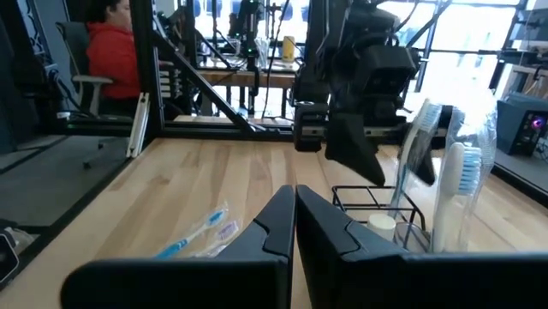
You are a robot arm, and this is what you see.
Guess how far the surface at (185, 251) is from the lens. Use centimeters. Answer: 33.1 cm.
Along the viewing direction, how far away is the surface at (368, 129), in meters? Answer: The surface at (368, 129) sits about 0.310 m away.
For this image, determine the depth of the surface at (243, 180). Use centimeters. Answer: The camera is 49.3 cm from the surface at (243, 180).
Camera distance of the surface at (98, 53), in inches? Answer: Depth: 73.1 in.
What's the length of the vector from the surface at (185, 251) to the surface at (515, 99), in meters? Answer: approx 3.656 m
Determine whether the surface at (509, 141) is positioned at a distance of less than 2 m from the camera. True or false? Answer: false
